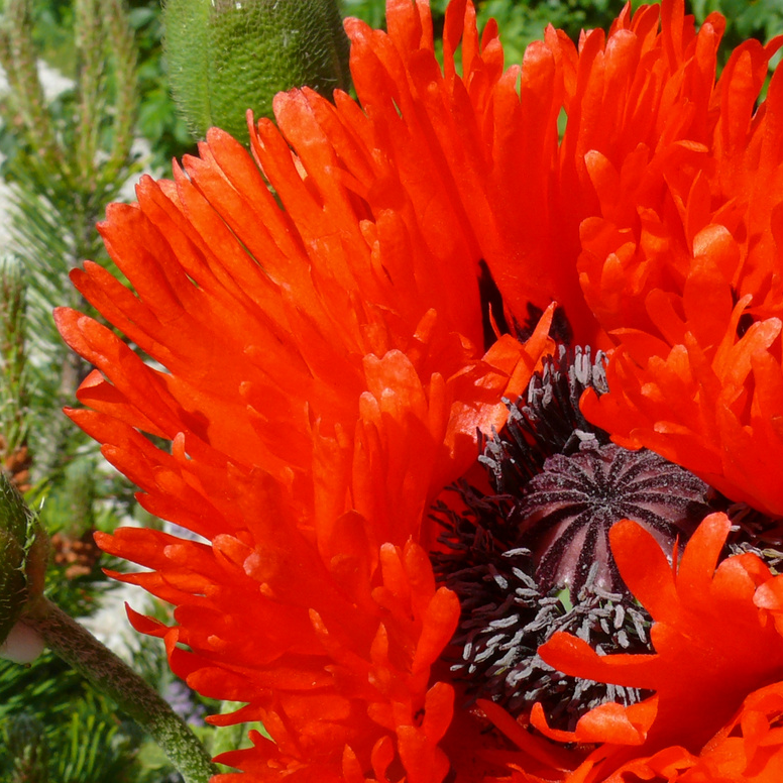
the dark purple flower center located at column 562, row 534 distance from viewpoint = 0.25m
